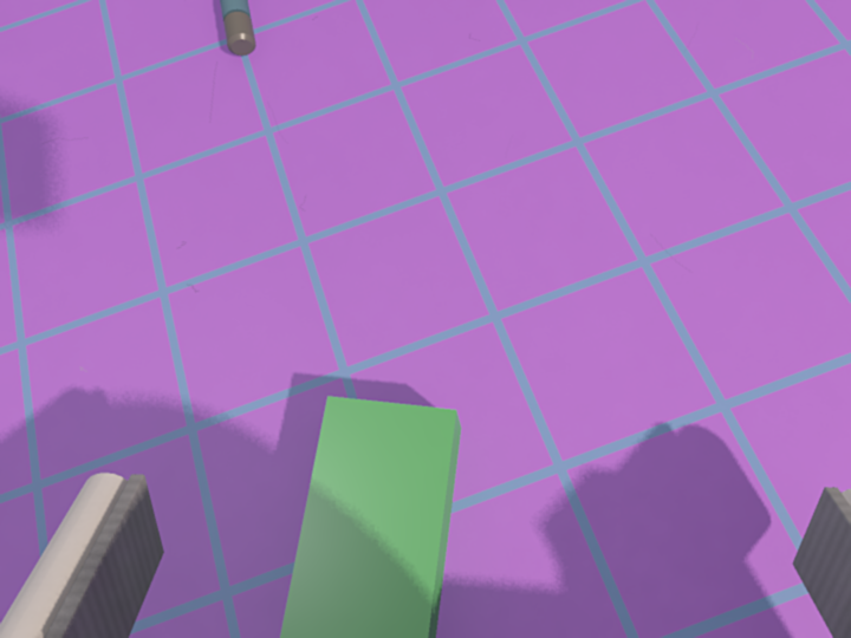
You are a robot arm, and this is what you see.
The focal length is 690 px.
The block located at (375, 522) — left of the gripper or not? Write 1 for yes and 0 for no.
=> 1
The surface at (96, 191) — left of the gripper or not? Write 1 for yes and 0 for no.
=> 1
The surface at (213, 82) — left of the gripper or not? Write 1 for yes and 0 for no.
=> 1
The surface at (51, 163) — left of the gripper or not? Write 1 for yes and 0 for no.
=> 1
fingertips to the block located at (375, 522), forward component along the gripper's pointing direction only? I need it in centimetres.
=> 0.8 centimetres ahead.
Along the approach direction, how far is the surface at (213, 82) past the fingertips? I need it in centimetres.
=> It's 11.3 centimetres.
